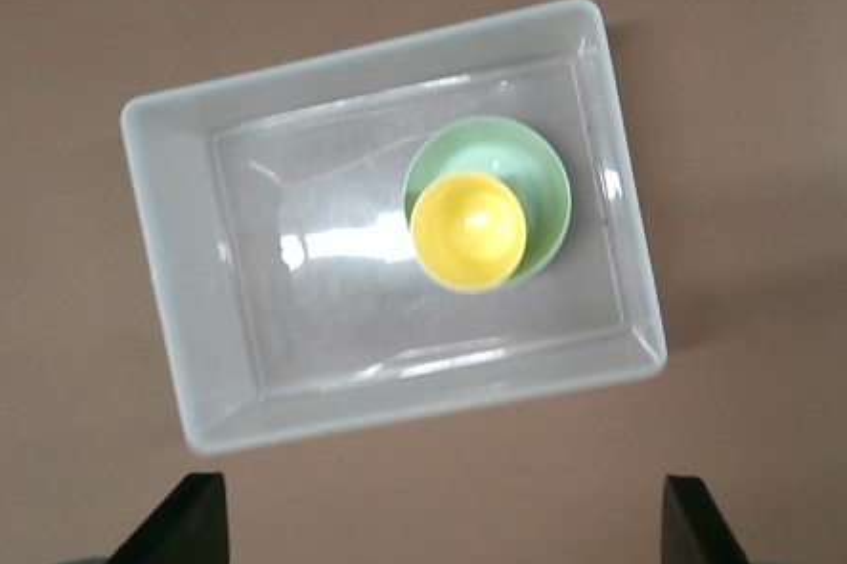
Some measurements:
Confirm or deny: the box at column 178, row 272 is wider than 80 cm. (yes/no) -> no
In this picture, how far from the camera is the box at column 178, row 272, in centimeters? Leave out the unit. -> 50.7
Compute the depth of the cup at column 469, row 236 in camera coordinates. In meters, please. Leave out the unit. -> 0.487
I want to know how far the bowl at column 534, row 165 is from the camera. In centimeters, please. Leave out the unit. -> 54.5
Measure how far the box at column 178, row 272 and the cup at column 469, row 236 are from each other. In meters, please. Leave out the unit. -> 0.203
